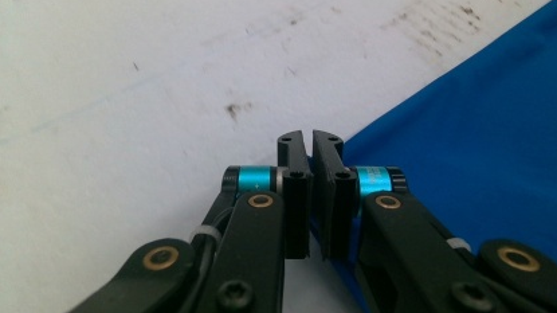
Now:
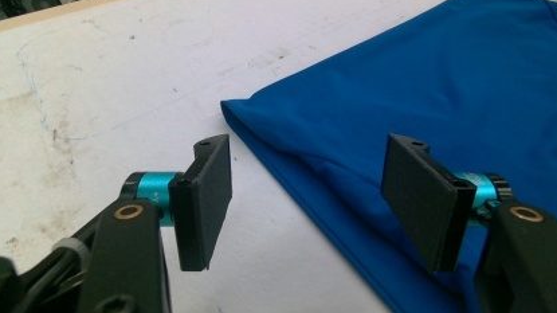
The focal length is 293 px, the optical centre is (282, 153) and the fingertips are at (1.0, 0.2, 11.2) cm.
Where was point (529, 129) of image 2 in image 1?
out of view
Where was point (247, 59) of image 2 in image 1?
[245, 22]
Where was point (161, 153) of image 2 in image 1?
[115, 180]
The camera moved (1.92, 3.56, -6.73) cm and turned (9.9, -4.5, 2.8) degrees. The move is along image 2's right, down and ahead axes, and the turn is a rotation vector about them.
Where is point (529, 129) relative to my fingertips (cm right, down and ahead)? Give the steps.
In image 1: out of view, so can't triangulate
Depth by eye ≈ 19.9 cm
Right of the camera ≈ 17.0 cm
Down from the camera ≈ -1.6 cm
From the fingertips = (right, down, depth) - fingertips = (17.0, -1.6, 19.9) - (1.0, 0.2, 11.2) = (16.0, -1.8, 8.7) cm
Between the fingers? no
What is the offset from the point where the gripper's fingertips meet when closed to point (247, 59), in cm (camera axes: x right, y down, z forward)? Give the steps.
In image 1: (245, 22)
Lens distortion: small
Without the rotation = (245, 22) rotated by (-9.9, 4.5, -2.8) degrees = (265, 81)
Disparity in y = 81 - 59 = 22 px
Pixels from centre = 81 - 153 = -72 px
Depth = (focal length * move down - pixels from centre * move ahead) / disparity = (293 * 3.56 - (-72) * (-6.73)) / 22 = (1043.08 - 484.56) / 22 = 558.52 / 22 = 25.4 cm
Right of the camera = (x - centre x) * depth / focal length = (247 - 282) * 25.4 / 293 = -3.0 cm
Down from the camera = (y - centre y) * depth / focal length = (59 - 153) * 25.4 / 293 = -8.1 cm
From the fingertips = (right, down, depth) - fingertips = (-3.0, -8.1, 25.4) - (1.0, 0.2, 11.2) = (-4.0, -8.3, 14.2) cm
Between the fingers? no
